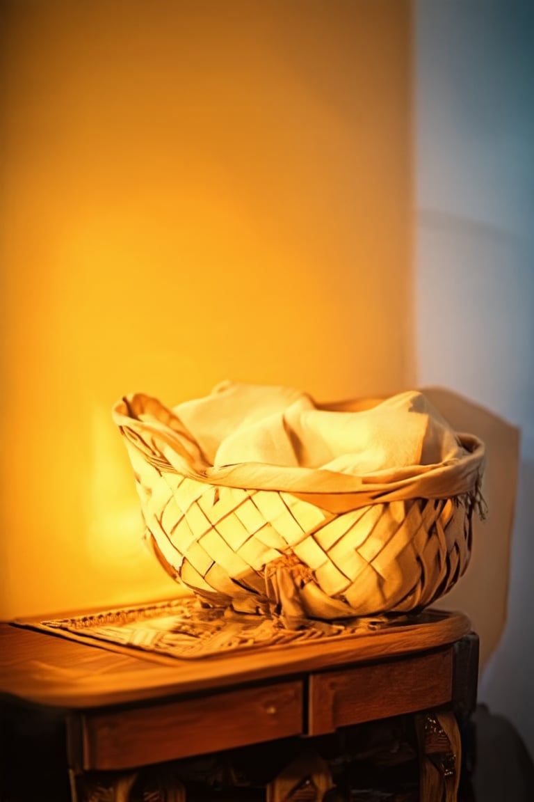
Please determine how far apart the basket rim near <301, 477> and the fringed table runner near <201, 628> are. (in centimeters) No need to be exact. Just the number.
19
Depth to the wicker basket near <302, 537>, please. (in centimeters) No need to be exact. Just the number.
134
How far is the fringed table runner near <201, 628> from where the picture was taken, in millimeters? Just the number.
1390
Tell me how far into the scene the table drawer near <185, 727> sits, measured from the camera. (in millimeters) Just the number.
1215
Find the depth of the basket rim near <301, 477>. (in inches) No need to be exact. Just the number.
52
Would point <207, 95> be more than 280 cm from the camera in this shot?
no
